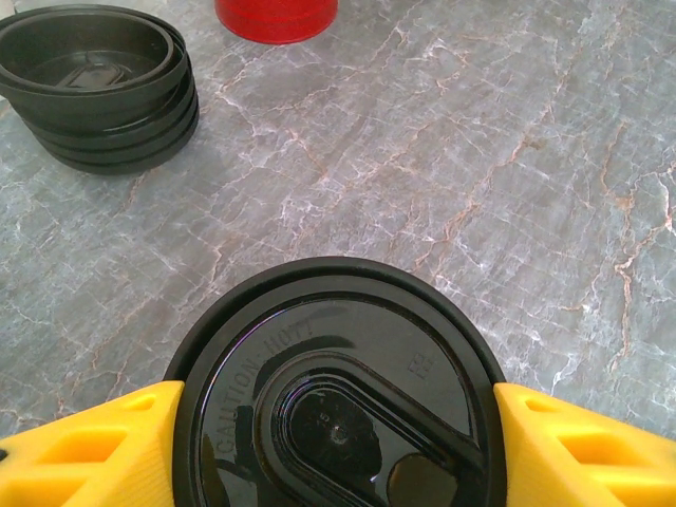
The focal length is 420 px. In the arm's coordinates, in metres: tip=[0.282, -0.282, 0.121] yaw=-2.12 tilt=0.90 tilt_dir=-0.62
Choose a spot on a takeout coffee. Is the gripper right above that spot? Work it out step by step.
Takeout coffee: pixel (338, 401)
Where the gripper would land: (338, 408)
Error right in the picture ≈ 0.000 m
Error up in the picture ≈ 0.001 m
Picture right, in the arm's axes = (cos(yaw), sin(yaw)) = (cos(-2.12), sin(-2.12)) = (-0.522, -0.853)
Picture up, in the arm's axes = (-sin(yaw), cos(yaw)) = (0.853, -0.522)
Move = error right × picture right + error up × picture up = 0.000 × (-0.522, -0.853) + 0.001 × (0.853, -0.522) = (0.001, -0.001) m
New position = tip + move = (0.282, -0.282) + (0.001, -0.001) = (0.283, -0.283) m
Distance to move = √(0.001² + (-0.001)²) = 0.001 m
Lined up (within 0.02 m)? 0.001 < 0.02, so yes
